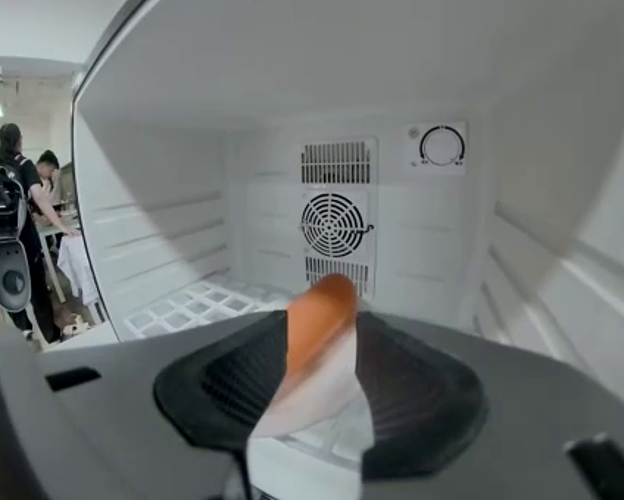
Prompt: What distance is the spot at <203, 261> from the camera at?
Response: 0.309 meters

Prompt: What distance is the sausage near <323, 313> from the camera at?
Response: 0.183 meters

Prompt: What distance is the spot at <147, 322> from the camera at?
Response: 0.215 meters

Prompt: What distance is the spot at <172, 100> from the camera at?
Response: 0.148 meters

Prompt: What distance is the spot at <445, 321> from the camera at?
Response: 0.246 meters

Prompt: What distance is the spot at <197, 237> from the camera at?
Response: 0.293 meters

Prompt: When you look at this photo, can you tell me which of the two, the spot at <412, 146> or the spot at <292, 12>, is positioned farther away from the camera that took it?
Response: the spot at <412, 146>

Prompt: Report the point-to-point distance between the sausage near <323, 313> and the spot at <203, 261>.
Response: 0.211 meters

